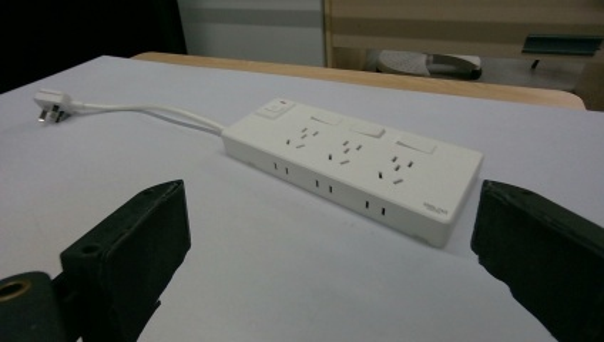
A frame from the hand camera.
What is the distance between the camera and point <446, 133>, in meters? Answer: approximately 0.304 meters
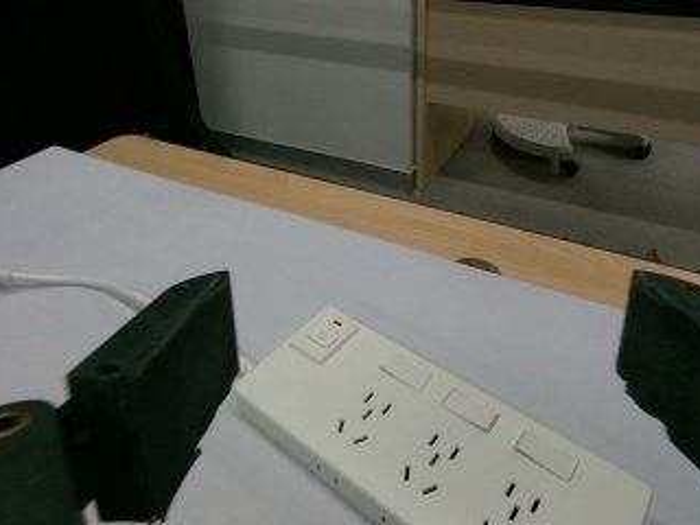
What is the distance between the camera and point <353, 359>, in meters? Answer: approximately 0.290 meters
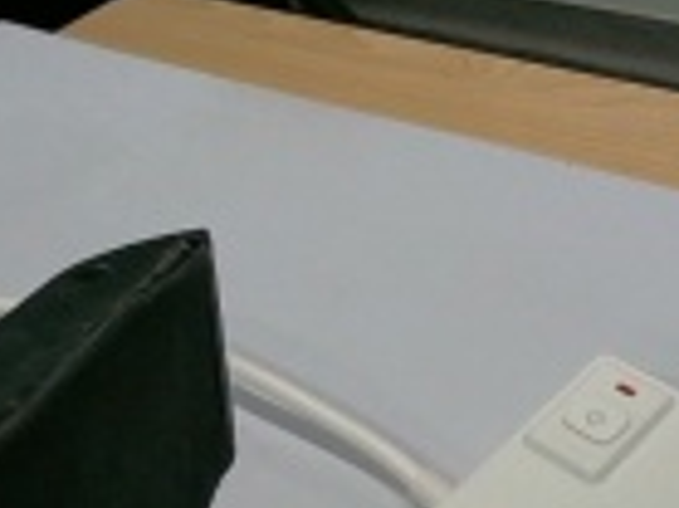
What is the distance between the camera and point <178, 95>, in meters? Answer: approximately 0.576 meters
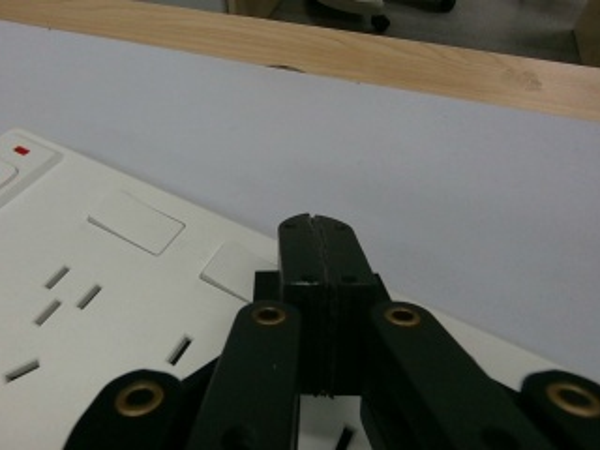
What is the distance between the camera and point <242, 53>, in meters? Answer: approximately 0.280 meters
